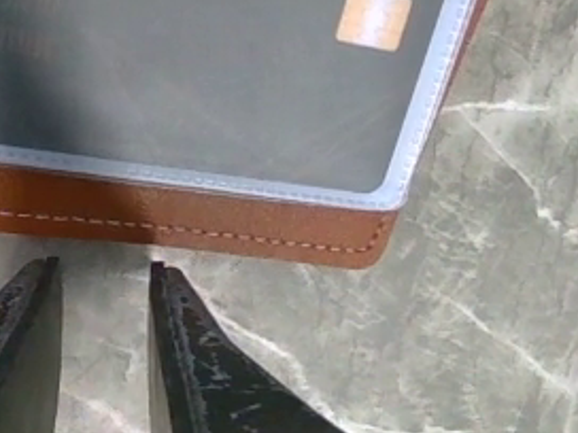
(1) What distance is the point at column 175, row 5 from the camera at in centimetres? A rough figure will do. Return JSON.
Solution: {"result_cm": 13}
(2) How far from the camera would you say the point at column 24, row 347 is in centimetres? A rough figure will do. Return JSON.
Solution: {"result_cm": 10}
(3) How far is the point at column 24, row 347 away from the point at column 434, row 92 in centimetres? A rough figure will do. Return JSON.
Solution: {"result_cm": 8}
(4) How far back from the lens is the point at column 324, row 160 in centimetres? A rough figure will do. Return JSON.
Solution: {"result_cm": 15}
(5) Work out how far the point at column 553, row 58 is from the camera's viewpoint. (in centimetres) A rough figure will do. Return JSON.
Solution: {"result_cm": 17}
